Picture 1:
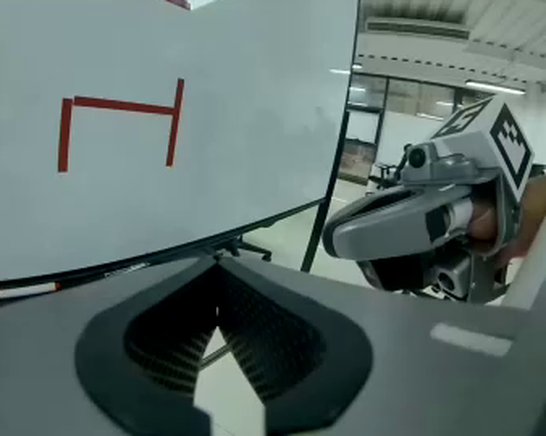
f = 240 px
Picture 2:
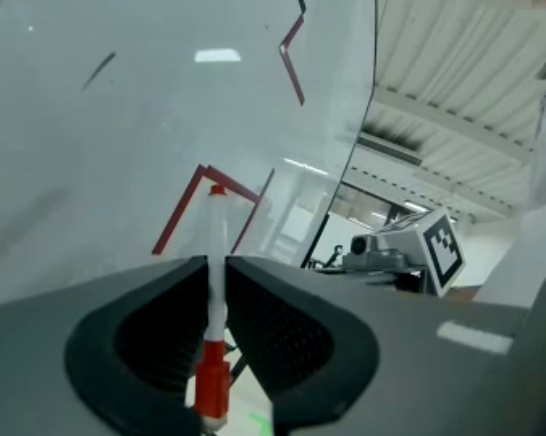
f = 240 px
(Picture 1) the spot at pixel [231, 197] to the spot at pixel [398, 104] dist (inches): 178.3
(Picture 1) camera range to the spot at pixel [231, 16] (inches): 10.9
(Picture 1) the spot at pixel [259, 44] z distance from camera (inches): 13.6
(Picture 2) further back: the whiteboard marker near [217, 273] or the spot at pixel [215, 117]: spot at pixel [215, 117]
